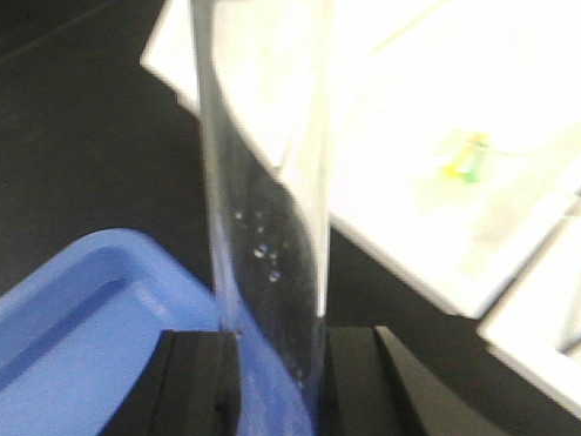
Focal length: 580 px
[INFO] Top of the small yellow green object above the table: 3.0 cm
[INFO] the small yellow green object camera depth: 44.8 cm
